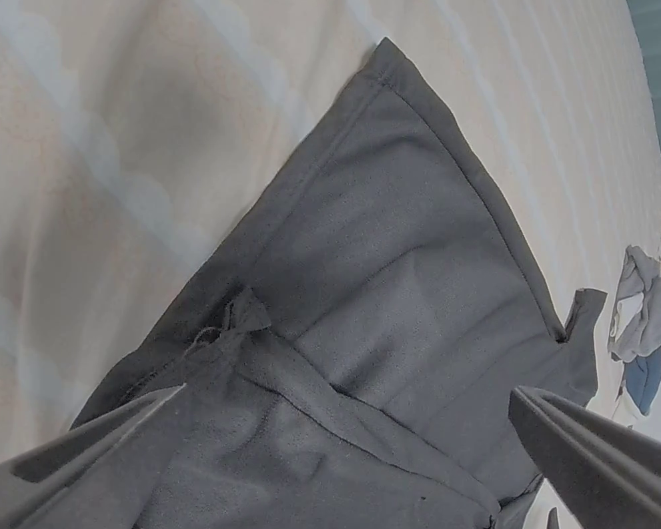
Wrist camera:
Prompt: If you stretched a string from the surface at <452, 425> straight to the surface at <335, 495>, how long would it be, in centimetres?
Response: 11.3 cm

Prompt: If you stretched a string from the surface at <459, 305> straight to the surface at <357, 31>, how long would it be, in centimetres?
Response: 18.0 cm

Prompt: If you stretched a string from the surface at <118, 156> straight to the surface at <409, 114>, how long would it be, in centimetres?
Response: 14.4 cm

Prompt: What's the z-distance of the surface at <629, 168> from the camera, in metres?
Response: 0.563 m

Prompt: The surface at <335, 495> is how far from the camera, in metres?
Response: 0.180 m

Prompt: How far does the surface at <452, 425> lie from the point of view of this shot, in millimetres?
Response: 247 mm

